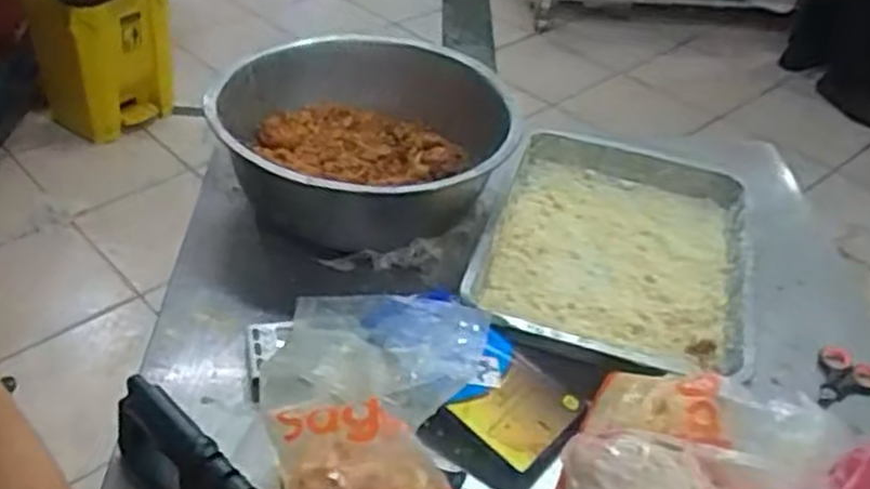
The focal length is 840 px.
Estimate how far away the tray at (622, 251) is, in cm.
98.7
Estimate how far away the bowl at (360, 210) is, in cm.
103.5
